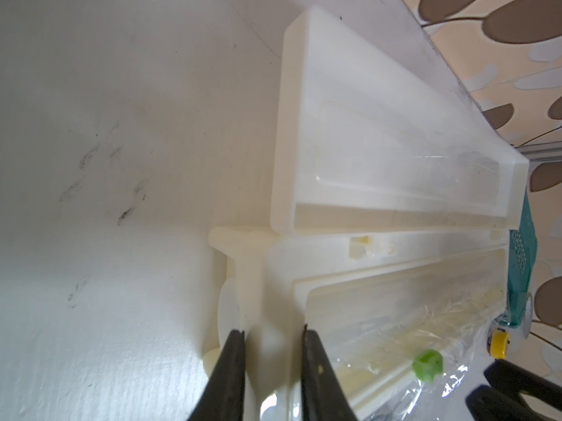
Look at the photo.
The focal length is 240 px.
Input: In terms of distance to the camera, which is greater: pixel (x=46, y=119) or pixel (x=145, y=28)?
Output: Pixel (x=145, y=28)
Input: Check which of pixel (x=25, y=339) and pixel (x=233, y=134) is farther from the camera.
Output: Pixel (x=233, y=134)
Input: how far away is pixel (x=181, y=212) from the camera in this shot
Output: 13.7 cm
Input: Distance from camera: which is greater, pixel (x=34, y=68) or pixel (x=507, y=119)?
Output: Pixel (x=507, y=119)
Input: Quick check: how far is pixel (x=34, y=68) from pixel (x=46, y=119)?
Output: 2.0 cm
